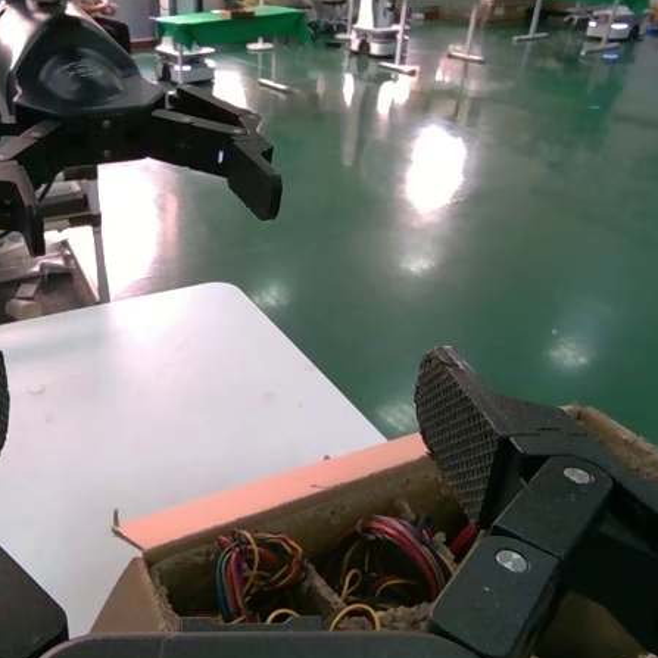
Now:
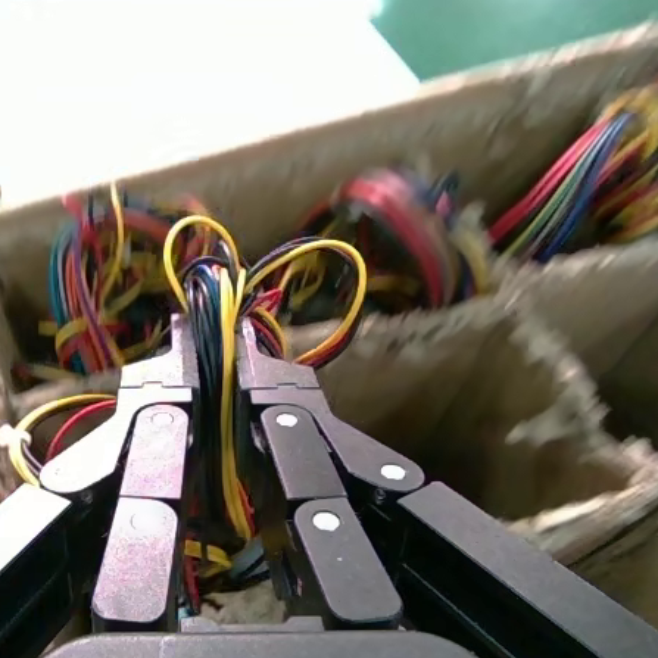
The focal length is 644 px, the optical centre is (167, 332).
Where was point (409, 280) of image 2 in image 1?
[413, 582]
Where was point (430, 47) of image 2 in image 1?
[343, 355]
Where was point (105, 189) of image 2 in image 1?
[235, 528]
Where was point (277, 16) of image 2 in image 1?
[247, 359]
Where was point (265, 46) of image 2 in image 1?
[242, 381]
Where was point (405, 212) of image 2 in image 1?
[408, 540]
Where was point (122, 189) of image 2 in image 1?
[242, 526]
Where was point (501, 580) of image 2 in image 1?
on the gripper
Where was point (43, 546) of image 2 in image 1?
on the gripper
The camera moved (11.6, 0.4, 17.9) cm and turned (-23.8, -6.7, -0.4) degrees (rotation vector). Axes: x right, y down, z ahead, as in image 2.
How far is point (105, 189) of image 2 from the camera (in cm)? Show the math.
In image 1: (235, 528)
Lens distortion: small
With the camera's turn undone = (235, 528) rotated by (23.8, 6.7, 0.4) degrees = (309, 256)
Disparity in x = 309 - 105 = 204 px
Pixels from centre = 309 - 167 = 142 px
Depth = (focal length * move right - pixels from centre * move ahead) / disparity = (644 * 11.6 - 142 * 17.9) / 204 = (7470.4 - 2541.8) / 204 = 4928.6 / 204 = 24.2 cm
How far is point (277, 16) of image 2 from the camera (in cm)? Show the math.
In image 1: (247, 359)
Lens distortion: small
With the camera's turn undone = (247, 359) rotated by (23.8, 6.7, 0.4) degrees = (336, 78)
Disparity in y = 78 - 16 = 62 px
Pixels from centre = 78 - 332 = -254 px
Depth = (focal length * move down - pixels from centre * move ahead) / disparity = (644 * 0.4 - (-254) * 17.9) / 62 = (257.6 - (-4546.6)) / 62 = 4804.2 / 62 = 77.5 cm
